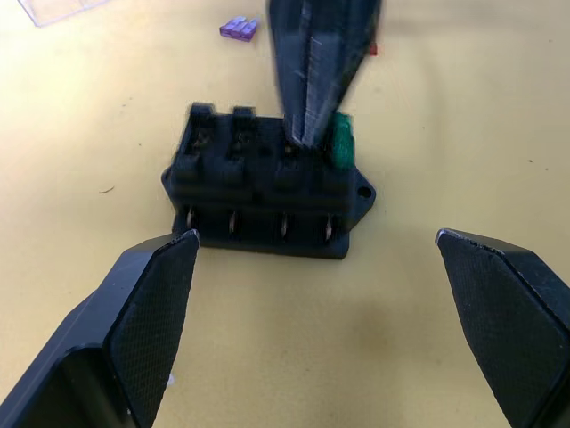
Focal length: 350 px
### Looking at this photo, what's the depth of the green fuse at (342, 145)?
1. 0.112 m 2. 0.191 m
1.

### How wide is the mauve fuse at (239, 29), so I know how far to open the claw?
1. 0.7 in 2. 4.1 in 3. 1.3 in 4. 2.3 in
1.

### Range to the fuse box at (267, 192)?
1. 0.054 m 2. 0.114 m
2.

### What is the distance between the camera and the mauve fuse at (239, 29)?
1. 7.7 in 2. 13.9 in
1.

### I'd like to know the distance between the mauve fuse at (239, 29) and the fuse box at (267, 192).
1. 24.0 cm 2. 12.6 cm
2.

